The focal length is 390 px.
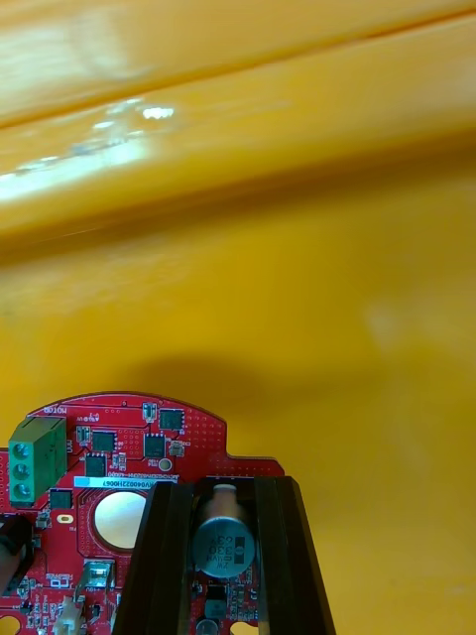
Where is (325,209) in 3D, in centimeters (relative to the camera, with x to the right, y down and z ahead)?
(3.1, -3.1, 12.3)

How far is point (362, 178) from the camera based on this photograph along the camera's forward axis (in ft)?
0.394

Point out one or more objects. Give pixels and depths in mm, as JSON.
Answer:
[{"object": "round red circuit board", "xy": [120, 466], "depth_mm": 108}]

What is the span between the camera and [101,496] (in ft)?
0.356

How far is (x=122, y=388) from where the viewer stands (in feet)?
0.468

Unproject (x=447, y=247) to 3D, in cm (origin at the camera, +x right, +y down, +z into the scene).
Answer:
(7.2, -2.0, 12.7)

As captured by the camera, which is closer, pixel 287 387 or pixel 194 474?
pixel 194 474

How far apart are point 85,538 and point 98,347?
0.059m

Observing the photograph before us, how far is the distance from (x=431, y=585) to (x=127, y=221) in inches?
8.00

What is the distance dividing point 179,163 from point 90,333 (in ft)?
0.300

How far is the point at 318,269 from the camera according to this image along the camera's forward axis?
0.424ft

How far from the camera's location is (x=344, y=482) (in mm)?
156

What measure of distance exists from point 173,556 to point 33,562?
0.058m

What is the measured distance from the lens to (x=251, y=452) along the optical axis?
151 millimetres

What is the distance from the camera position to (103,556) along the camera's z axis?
0.360 ft

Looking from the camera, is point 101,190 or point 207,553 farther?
point 207,553

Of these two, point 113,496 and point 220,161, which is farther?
point 113,496

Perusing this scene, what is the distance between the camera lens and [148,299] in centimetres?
13.2
